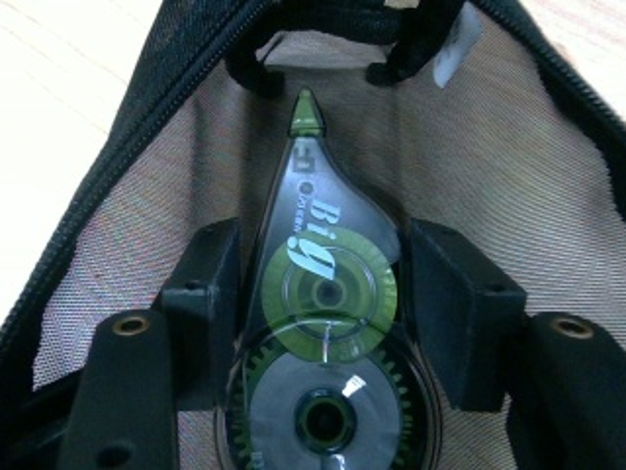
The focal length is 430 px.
What is the true 3D distance from the open black pouch at <552, 196> to the correction tape at <321, 324> in cm? Format: JSON Answer: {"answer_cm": 10.5}
the correction tape at <321, 324> vs the open black pouch at <552, 196>, which is further away
Format: JSON Answer: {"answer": "open black pouch"}
I wonder if the point at <476, 138> is further away from the camera than the point at <210, 398>. Format: JSON Answer: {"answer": true}
The point at <380, 376> or the point at <20, 94>, which one's closer? Format: JSON Answer: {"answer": "point at <380, 376>"}
Say the depth of the point at <319, 49>. I need it in cm. Format: JSON Answer: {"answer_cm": 14.5}
please estimate depth for the point at <490, 132>
I need it in cm. Format: JSON Answer: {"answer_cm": 15.0}
Tell me the distance from the viewpoint to the point at <53, 169>. I need it in cm. Format: JSON Answer: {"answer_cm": 14.3}
Distance, the point at <319, 49> to the point at <476, 138> in cm? Format: JSON Answer: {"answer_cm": 6.1}
